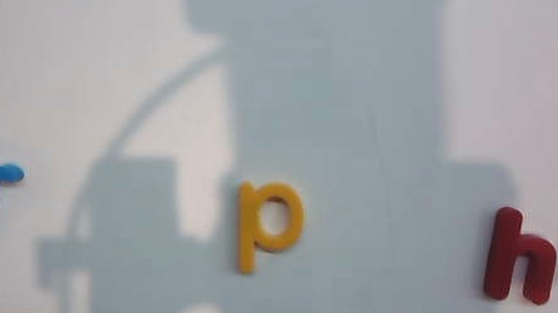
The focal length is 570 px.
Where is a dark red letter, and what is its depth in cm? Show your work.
Position in the image: (511, 245)
Endpoints: (490, 251), (554, 261)
Size in pixels = sqrt((554 - 490)^2 + (261 - 251)^2) = 65 px
True size ≈ 2.1 cm
Depth = focal length * true size / size in pixels = 570 * 2.1 / 65 = 18.4 cm
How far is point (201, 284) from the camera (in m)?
0.21
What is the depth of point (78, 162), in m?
0.20
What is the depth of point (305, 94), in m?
0.20
